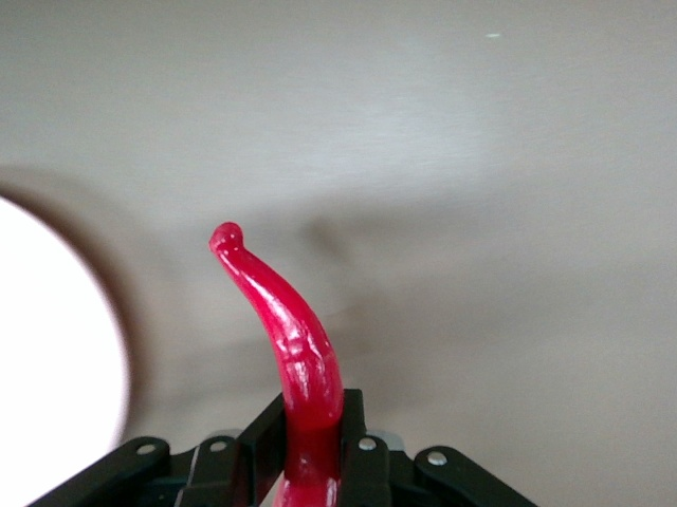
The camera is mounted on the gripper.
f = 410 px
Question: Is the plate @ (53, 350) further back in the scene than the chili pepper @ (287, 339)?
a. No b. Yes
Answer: b

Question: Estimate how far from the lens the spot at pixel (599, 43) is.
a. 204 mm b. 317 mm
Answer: a

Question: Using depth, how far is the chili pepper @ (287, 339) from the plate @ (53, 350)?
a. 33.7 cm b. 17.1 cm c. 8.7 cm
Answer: b

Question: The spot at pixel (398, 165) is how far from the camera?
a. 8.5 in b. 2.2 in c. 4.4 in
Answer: a

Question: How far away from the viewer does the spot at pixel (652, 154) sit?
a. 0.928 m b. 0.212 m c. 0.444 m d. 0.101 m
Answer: b

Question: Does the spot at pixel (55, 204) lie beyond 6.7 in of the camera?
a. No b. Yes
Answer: b

